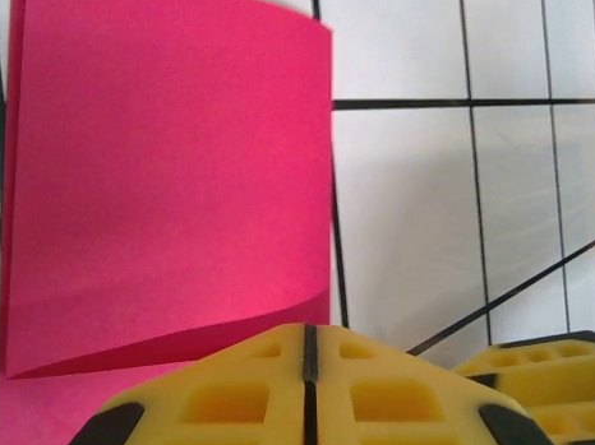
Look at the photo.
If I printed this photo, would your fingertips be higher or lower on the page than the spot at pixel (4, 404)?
Higher.
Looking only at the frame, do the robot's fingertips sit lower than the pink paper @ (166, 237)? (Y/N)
Y.
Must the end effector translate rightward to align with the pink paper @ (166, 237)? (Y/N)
N.
